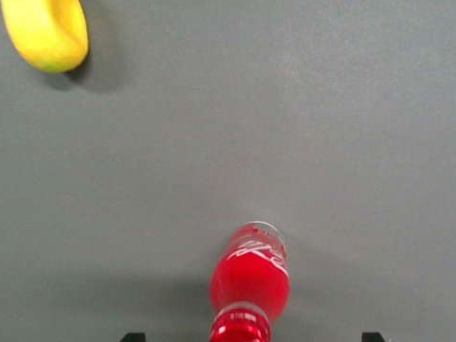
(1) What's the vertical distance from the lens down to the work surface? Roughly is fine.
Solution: Approx. 0.33 m
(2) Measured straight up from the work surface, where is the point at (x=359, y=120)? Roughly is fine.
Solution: Approx. 0.00 m
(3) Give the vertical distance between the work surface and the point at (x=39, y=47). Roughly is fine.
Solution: Approx. 0.04 m
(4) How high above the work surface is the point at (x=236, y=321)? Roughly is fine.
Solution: Approx. 0.18 m
